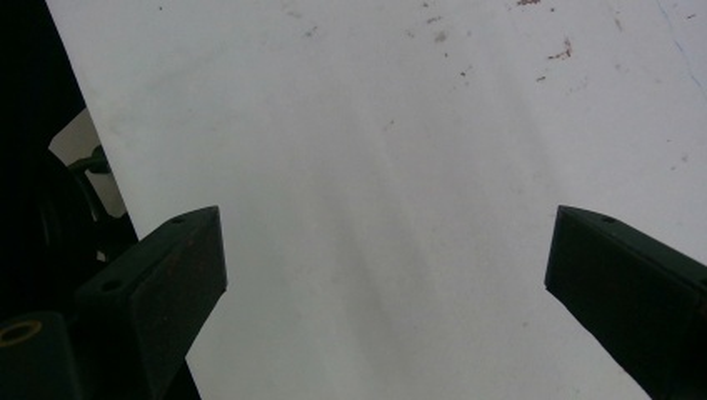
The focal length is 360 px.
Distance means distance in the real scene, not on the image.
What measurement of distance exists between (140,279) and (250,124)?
5.44 inches

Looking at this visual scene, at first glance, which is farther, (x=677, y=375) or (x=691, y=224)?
(x=691, y=224)

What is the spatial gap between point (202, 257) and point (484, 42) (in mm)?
178

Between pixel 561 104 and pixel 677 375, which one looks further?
pixel 561 104

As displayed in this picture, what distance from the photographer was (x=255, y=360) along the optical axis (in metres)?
0.183

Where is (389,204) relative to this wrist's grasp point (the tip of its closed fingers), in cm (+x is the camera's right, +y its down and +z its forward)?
(1.0, -0.4, 7.4)

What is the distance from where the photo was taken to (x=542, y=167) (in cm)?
18.8

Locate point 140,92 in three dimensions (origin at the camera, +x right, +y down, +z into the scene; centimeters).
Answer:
(-11.1, -5.6, 18.8)

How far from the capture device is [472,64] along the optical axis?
190 mm

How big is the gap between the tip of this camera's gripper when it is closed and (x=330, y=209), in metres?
0.076

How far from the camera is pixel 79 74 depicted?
18.8 centimetres

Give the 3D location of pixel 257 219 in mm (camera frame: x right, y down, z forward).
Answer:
(-49, 10, 185)

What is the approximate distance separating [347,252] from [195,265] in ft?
0.369

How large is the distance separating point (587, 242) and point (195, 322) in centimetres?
9.0

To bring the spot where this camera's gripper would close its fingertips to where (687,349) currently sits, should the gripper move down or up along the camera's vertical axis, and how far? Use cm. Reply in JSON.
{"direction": "down", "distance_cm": 1.9}

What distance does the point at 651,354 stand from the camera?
0.224 feet

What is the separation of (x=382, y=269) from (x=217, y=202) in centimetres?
9.1

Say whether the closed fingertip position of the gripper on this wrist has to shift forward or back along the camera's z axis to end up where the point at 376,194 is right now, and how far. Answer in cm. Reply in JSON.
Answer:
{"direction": "forward", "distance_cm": 7.4}

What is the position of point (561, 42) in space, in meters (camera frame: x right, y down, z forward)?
(0.110, -0.083, 0.191)

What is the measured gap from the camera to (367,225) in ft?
0.610

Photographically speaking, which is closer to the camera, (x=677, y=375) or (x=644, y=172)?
(x=677, y=375)

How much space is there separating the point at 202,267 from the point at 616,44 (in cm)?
22.8

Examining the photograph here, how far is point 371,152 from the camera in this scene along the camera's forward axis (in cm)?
18.7

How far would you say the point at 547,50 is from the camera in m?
0.191

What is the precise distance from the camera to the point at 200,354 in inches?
7.17
